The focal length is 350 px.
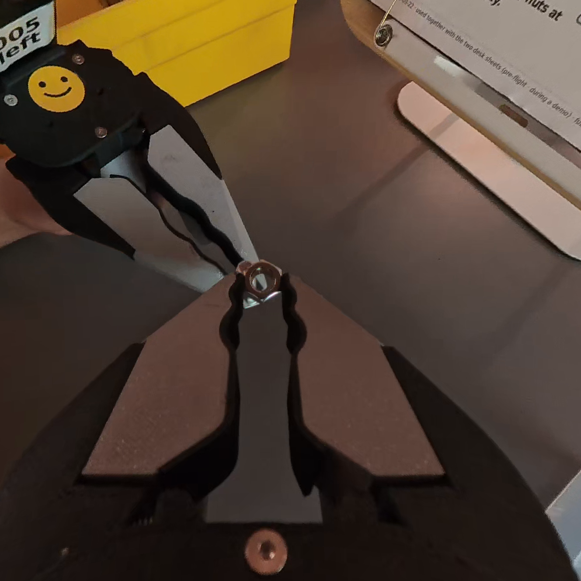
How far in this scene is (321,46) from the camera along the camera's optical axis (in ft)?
1.248

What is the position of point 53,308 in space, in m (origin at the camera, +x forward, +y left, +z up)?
(0.265, 0.189, -0.015)

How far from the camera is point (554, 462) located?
232 mm

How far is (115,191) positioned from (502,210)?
292 mm

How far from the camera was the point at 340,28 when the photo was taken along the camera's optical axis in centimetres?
39.1

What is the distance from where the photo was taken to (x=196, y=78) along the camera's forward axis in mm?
325

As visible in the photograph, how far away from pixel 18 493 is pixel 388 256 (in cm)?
27.0

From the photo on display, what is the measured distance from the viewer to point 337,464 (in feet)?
0.216

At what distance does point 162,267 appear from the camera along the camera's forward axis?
0.584ft

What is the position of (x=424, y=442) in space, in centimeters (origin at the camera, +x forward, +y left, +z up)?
(7.1, -2.6, -3.0)

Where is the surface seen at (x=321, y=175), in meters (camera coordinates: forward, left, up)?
(0.318, -0.025, 0.099)

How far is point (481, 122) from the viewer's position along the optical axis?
224 millimetres

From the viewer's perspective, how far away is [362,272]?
283mm

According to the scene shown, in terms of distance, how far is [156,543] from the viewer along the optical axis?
0.047 metres
